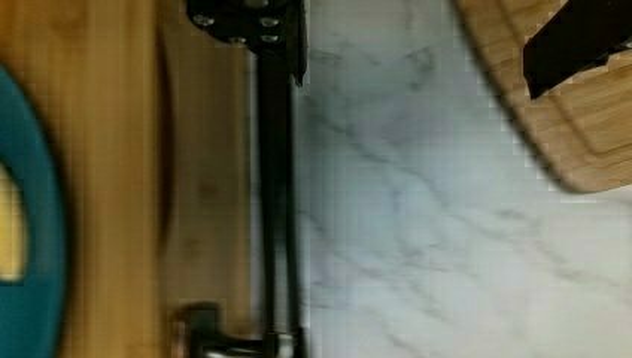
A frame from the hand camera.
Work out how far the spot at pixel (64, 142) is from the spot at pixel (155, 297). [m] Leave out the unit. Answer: 0.089
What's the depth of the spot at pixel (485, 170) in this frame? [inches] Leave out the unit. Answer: 12.4
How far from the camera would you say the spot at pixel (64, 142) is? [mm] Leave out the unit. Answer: 226
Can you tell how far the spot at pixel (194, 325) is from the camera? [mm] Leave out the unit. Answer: 235
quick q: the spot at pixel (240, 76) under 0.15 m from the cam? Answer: Nope.
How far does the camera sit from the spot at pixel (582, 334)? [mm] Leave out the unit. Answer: 291
